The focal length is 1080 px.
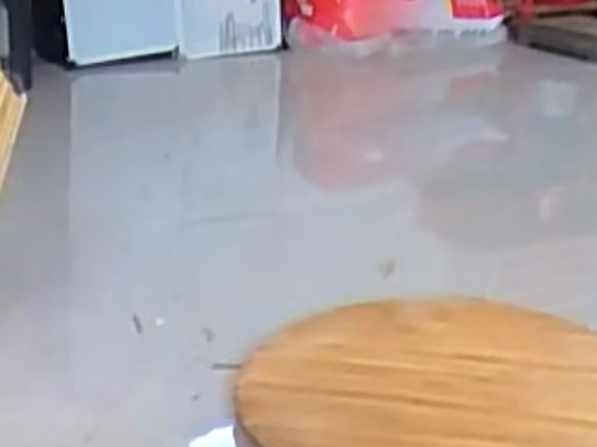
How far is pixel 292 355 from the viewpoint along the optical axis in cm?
158.5

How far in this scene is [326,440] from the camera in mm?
1360

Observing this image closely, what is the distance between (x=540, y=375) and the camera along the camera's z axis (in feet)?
5.060

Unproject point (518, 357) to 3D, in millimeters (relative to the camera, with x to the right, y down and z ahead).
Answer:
(324, 196, 1592)

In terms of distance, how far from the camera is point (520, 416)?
4.687 feet

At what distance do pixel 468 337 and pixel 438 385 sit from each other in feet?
0.563

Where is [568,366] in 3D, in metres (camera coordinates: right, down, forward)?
(0.391, 0.207, 1.564)

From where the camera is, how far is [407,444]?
4.470ft

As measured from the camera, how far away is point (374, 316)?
1723 mm

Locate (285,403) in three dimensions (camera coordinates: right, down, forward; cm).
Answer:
(-1.6, 23.9, 145.6)

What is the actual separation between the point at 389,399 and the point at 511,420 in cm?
16.4

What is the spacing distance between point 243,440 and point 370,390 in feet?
0.665

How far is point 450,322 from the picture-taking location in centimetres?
171.0

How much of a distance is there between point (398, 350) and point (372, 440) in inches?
9.93

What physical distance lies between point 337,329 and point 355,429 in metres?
0.296

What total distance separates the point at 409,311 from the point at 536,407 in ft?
1.110

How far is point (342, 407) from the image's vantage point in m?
1.446

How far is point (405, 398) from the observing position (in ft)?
4.820
